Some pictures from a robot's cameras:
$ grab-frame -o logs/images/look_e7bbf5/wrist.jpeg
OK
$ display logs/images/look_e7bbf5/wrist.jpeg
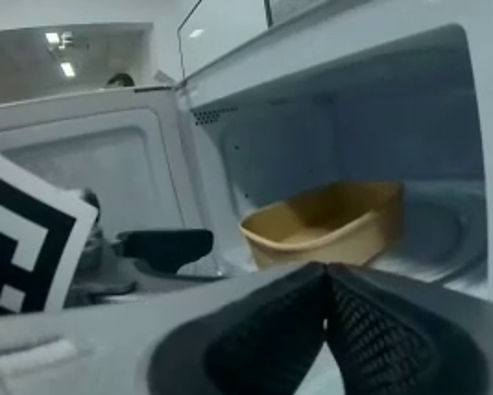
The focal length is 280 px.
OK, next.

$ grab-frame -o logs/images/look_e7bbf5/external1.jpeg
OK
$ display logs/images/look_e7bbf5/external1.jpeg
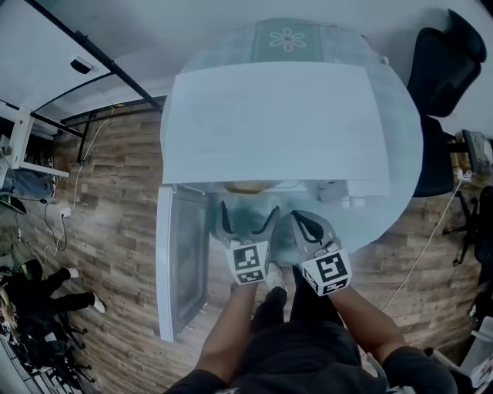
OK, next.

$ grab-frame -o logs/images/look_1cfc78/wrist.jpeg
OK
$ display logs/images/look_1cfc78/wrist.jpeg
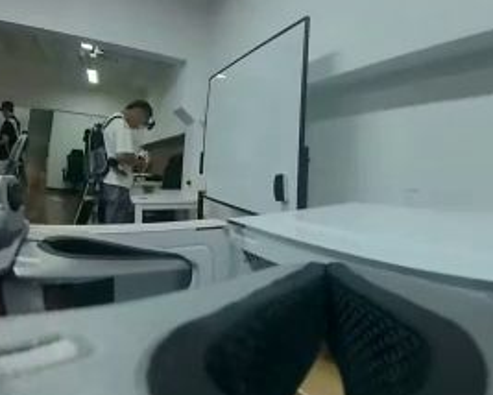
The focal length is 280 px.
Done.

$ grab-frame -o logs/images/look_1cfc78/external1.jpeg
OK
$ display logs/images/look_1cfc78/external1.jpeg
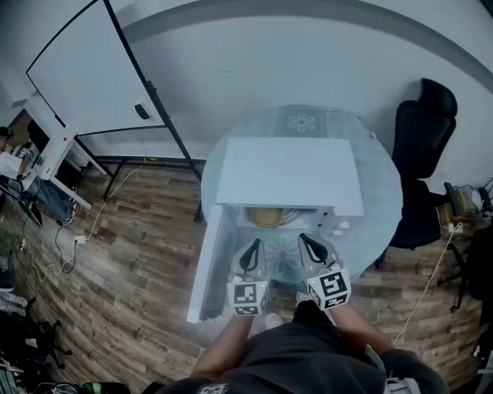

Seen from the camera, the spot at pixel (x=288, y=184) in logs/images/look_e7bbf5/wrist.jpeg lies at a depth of 43.8cm.
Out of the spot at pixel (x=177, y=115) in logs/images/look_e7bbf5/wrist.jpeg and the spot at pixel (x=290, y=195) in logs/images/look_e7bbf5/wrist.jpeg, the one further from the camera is the spot at pixel (x=290, y=195) in logs/images/look_e7bbf5/wrist.jpeg.
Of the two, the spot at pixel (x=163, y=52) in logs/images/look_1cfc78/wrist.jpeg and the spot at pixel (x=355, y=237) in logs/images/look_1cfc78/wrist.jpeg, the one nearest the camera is the spot at pixel (x=355, y=237) in logs/images/look_1cfc78/wrist.jpeg.
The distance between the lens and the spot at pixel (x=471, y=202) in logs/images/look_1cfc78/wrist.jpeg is 74.3cm.
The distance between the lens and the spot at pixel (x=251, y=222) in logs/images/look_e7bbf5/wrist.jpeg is 30.4cm.
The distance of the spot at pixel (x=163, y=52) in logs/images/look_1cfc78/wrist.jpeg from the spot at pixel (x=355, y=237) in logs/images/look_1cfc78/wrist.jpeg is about 299.7cm.
